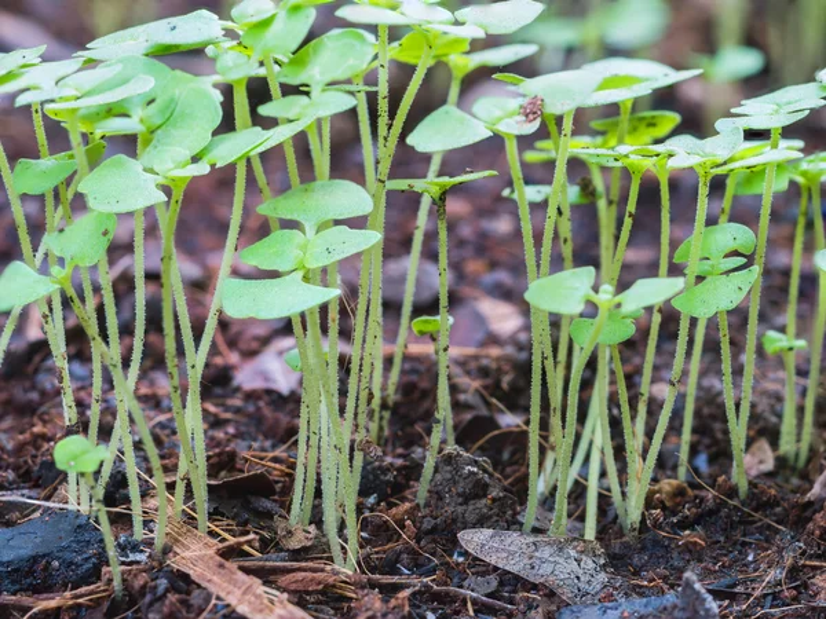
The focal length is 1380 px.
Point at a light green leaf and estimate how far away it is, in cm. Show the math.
Position in the image: (159, 37)
Opposite edges: (80, 52), (220, 25)
Size in the image = sqrt((220 - 80)^2 + (52 - 25)^2) = 143 px
Real size: about 2.0 cm
Depth = focal length * real size / size in the image = 1380 * 2.0 / 143 = 19.3 cm
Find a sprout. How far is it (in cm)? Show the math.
Position in the image: (86, 468)
Opposite edges: (72, 435), (121, 594)
Size in the image = sqrt((121 - 72)^2 + (594 - 435)^2) = 166 px
Real size: about 2.2 cm
Depth = focal length * real size / size in the image = 1380 * 2.2 / 166 = 18.3 cm
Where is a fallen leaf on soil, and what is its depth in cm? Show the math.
Position in the image: (544, 560)
Opposite edges: (459, 535), (607, 579)
Size in the image = sqrt((607 - 459)^2 + (579 - 535)^2) = 154 px
Real size: about 2.4 cm
Depth = focal length * real size / size in the image = 1380 * 2.4 / 154 = 21.5 cm
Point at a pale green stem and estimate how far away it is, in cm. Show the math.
Position in the image: (678, 355)
Opposite edges: (633, 534), (711, 176)
Size in the image = sqrt((711 - 633)^2 + (534 - 176)^2) = 366 px
Real size: about 5.6 cm
Depth = focal length * real size / size in the image = 1380 * 5.6 / 366 = 21.1 cm
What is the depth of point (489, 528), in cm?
21.9
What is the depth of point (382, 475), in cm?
23.1
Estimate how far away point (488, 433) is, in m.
0.26
